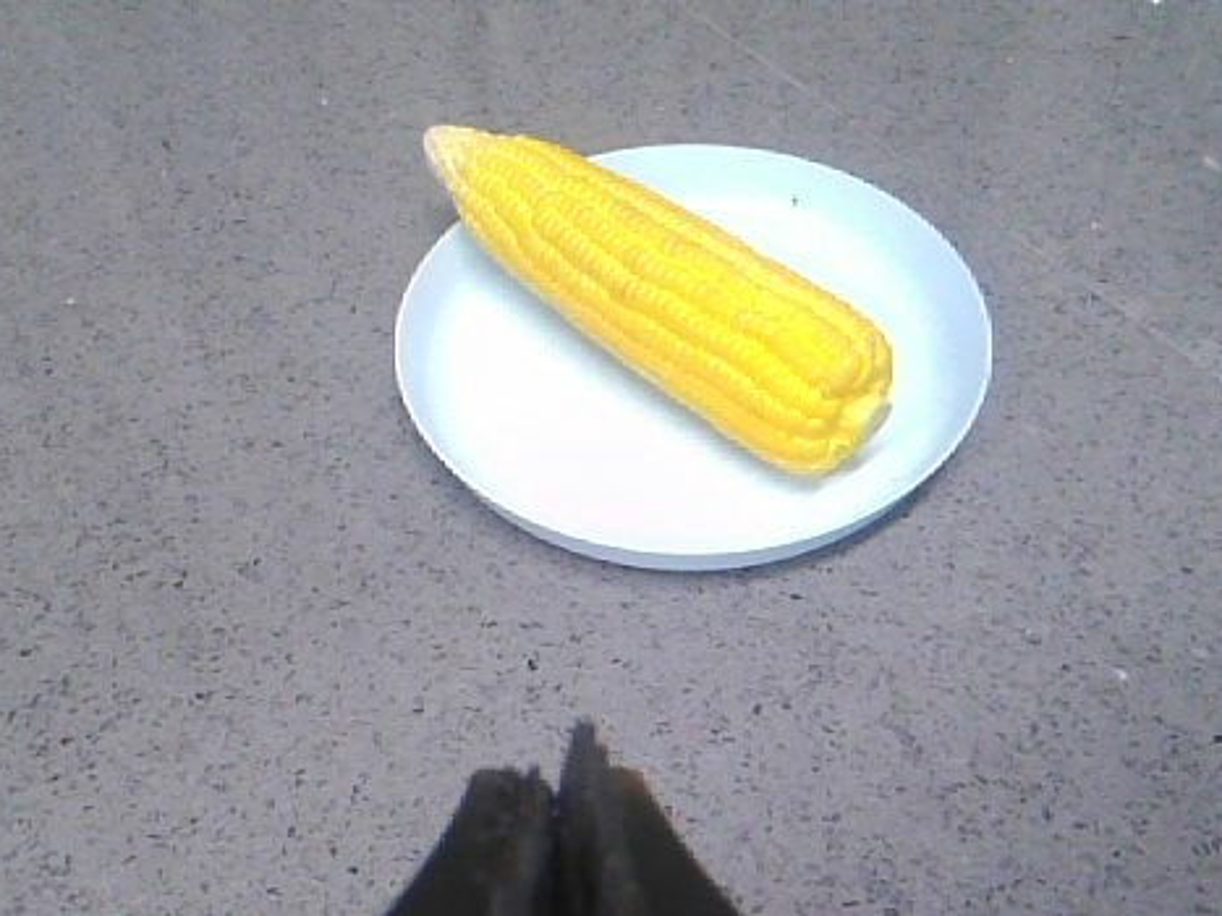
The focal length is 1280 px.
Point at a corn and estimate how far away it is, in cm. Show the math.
Pixel: (754, 346)
Edges: (607, 346), (694, 215)
Span in the image = √((694 - 607)² + (346 - 215)²) = 157 px
Physical span ≈ 4.6 cm
Distance from the camera = focal length · physical span / span in the image = 1280 · 4.6 / 157 = 37.5 cm
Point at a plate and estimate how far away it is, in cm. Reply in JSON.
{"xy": [550, 430], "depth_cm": 39.8}
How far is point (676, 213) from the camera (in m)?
0.39
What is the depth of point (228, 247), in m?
0.47
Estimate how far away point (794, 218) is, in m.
0.45
